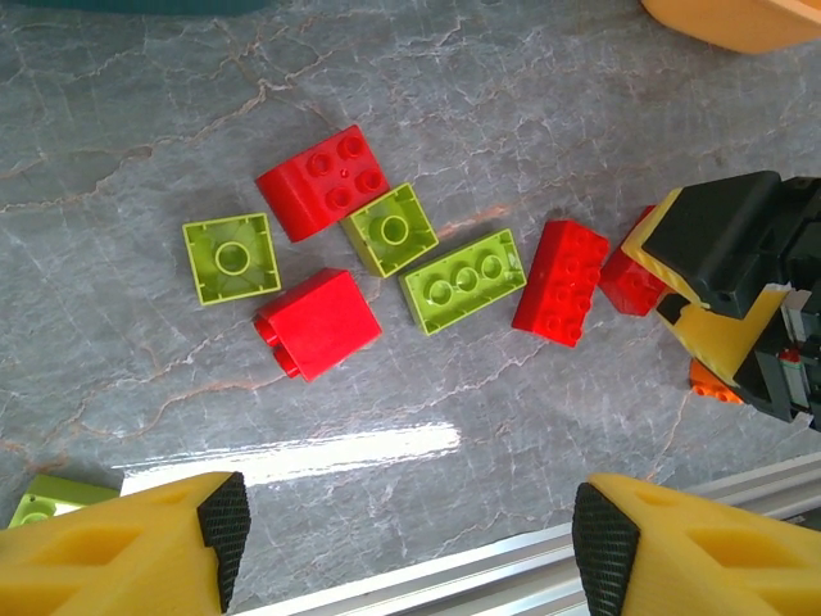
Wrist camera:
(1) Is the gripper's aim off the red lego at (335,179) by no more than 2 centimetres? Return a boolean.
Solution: False
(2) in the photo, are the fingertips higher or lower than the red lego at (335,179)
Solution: Lower.
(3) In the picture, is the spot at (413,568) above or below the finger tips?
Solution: Below.
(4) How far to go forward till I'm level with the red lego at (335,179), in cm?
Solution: Roughly 14.9 centimetres.
